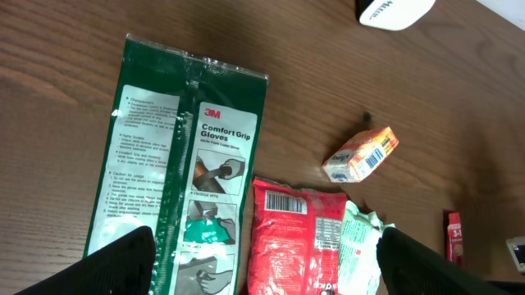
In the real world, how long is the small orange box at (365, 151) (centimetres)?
close to 8.6 cm
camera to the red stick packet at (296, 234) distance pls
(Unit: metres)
Roughly 0.263 m.
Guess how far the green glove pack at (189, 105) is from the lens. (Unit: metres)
0.255 m.
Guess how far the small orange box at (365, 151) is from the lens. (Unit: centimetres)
Its depth is about 28.0 cm.
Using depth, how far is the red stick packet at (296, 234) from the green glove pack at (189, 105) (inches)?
Close to 6.5 in.
